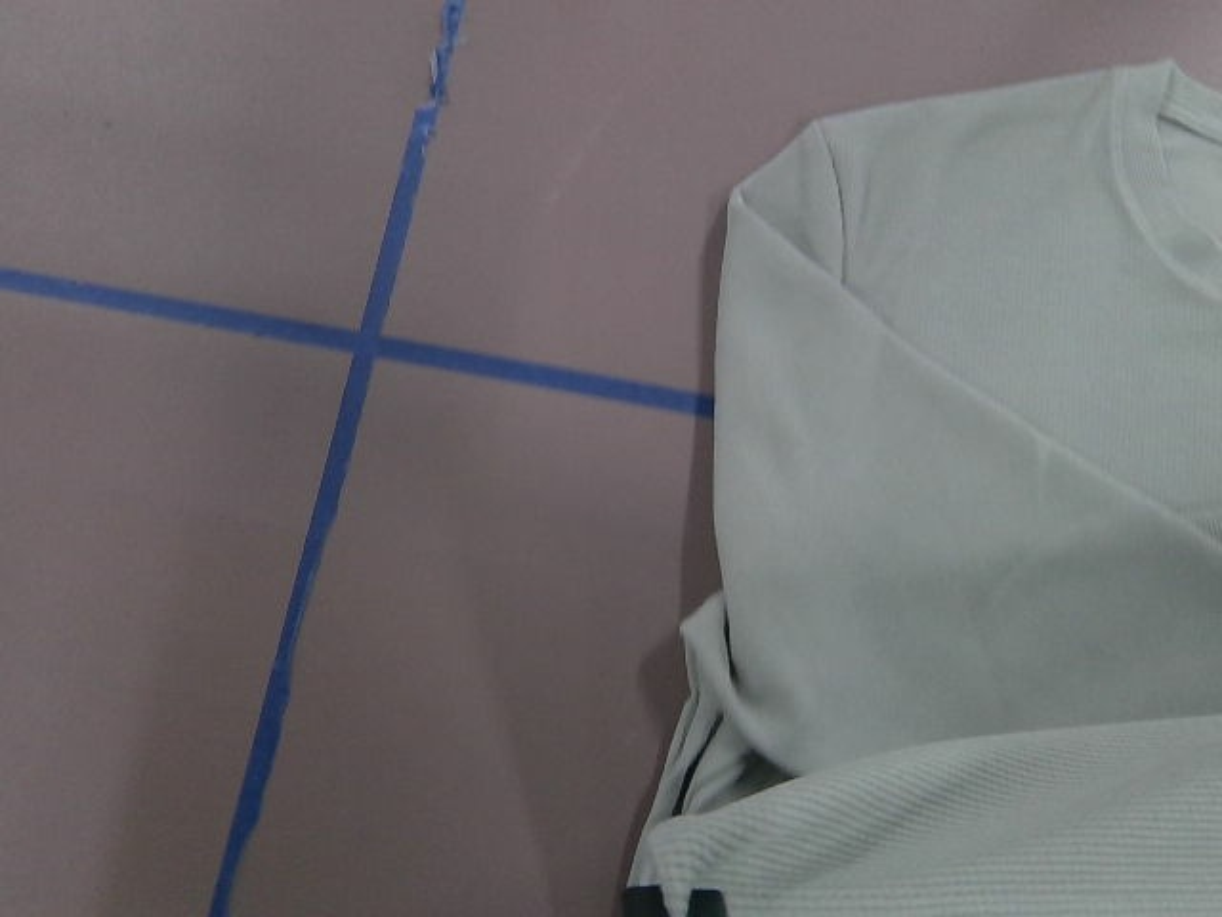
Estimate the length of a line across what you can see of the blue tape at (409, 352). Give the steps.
Actual span: about 14.5 cm
Edge pixels: (381, 345), (713, 407)
Span in pixels = sqrt((713 - 381)^2 + (407 - 345)^2) = 338 px
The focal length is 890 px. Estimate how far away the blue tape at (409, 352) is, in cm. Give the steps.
Distance from the camera = focal length * actual span / span in pixels = 890 * 14.5 / 338 = 38.2 cm
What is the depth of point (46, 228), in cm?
39.5
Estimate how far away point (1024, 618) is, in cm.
35.5
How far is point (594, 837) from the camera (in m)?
0.340
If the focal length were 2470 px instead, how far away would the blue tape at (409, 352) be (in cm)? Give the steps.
Distance from the camera = focal length * actual span / span in pixels = 2470 * 14.5 / 338 = 106.0 cm
